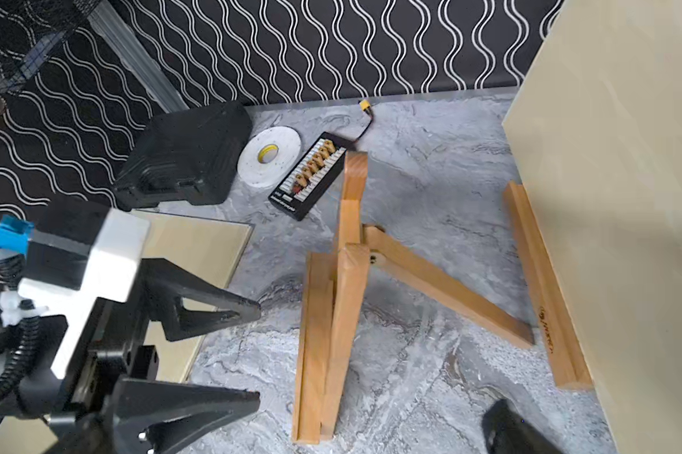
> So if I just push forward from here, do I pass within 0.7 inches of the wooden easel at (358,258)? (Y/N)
N.
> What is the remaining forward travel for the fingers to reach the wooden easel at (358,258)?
The wooden easel at (358,258): 4.6 inches.
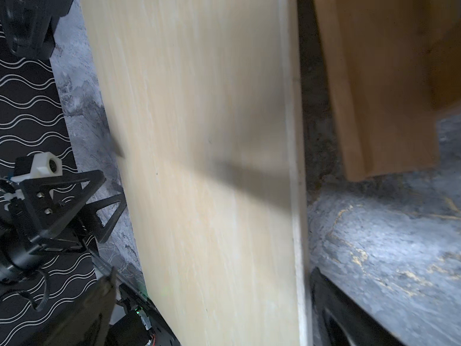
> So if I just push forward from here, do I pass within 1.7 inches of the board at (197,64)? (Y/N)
N.
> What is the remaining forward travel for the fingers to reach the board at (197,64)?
The board at (197,64): 2.8 inches.
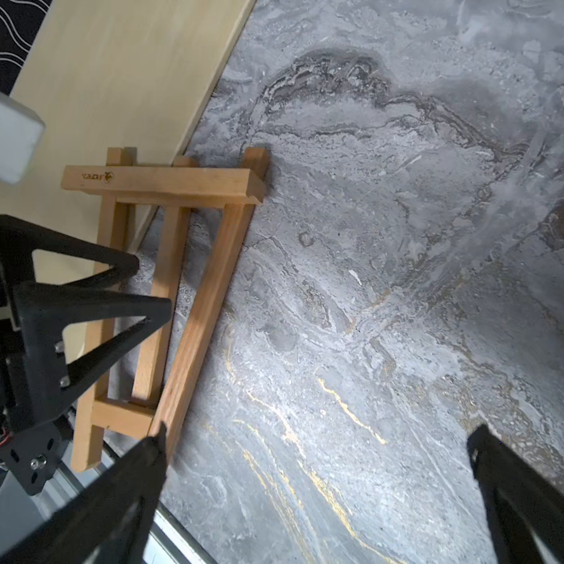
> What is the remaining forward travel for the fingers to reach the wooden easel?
The wooden easel: 7.9 inches.
